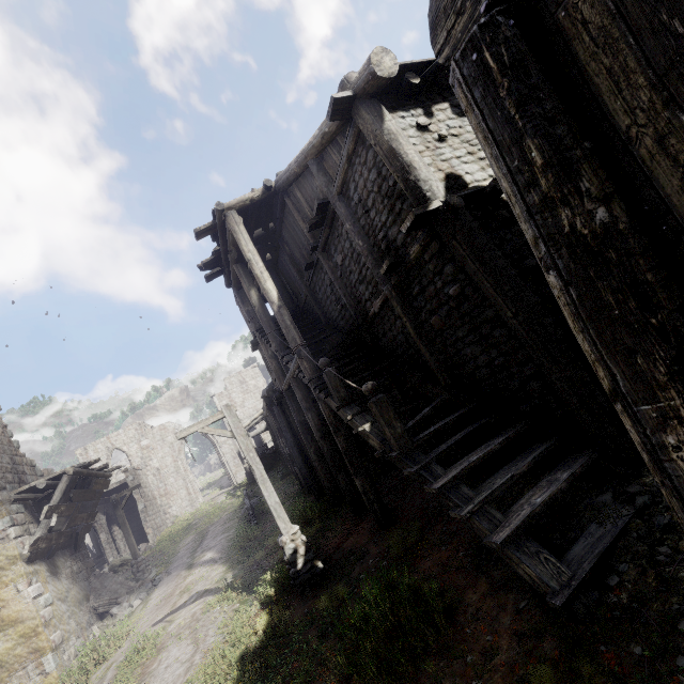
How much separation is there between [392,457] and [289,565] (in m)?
4.45

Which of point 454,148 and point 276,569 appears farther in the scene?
point 276,569

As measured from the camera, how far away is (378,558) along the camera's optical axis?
7.52m

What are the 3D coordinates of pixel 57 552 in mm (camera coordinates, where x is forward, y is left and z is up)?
(13867, 11549, -8515)

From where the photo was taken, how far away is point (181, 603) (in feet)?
38.0

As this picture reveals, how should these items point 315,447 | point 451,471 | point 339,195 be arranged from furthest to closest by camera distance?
point 315,447, point 339,195, point 451,471

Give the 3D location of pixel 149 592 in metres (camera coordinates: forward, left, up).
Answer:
(15.11, 8.52, -11.07)

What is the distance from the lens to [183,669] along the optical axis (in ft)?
23.5

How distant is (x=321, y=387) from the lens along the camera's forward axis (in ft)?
28.9

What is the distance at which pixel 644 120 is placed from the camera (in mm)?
1691

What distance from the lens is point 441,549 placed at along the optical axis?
629cm

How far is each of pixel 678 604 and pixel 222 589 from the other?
11591 mm

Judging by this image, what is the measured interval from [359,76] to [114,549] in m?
36.3

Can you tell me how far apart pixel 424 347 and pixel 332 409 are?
3210mm

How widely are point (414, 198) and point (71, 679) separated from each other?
16.2 metres

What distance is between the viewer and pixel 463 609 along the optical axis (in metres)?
4.64

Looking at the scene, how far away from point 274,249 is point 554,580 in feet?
43.9

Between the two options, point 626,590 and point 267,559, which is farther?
point 267,559

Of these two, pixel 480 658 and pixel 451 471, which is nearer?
pixel 480 658

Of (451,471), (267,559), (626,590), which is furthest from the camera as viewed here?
(267,559)

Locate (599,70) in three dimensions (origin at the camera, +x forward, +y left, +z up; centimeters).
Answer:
(178, -133, 141)

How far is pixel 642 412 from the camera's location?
1.89m

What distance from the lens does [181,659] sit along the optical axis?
7.64m
